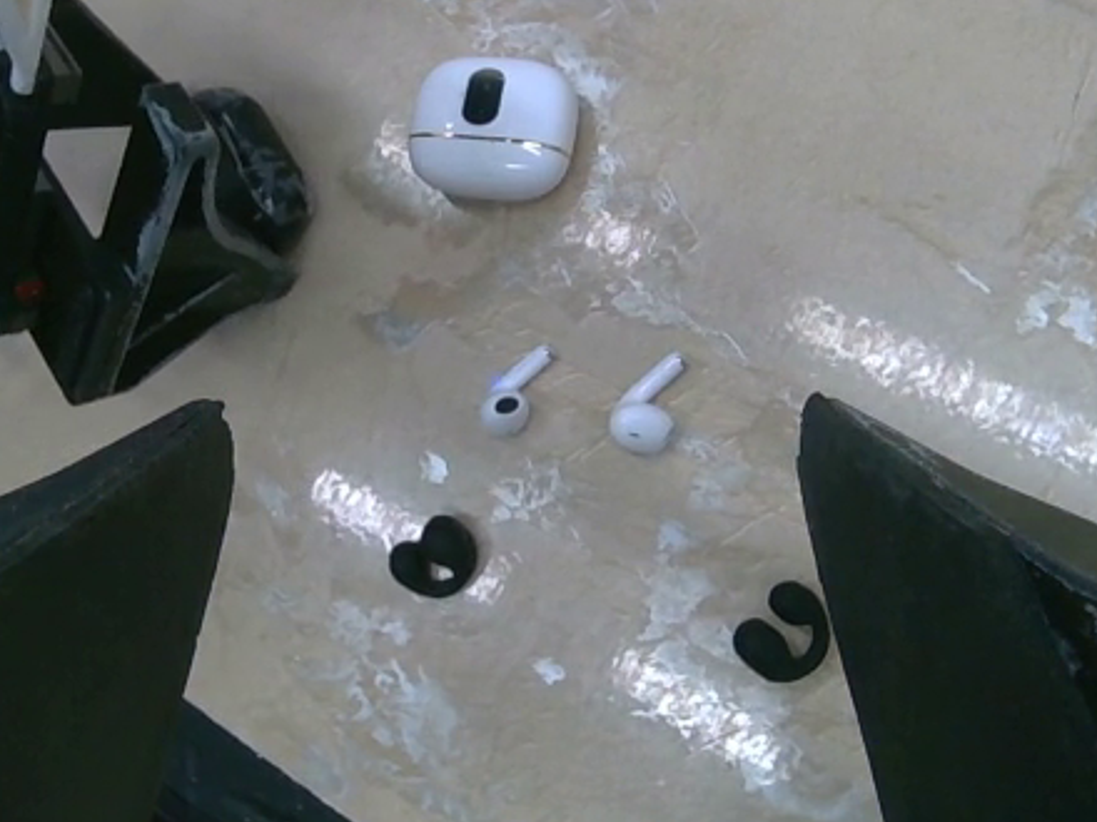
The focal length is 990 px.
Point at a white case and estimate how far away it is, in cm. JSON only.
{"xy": [492, 130], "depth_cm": 29.9}
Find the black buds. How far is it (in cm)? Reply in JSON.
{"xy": [432, 561], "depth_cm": 30.3}
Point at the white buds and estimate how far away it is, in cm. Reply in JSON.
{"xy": [512, 399], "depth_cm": 29.5}
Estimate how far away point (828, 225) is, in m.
0.287
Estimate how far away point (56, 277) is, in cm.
26.3
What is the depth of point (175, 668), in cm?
12.4
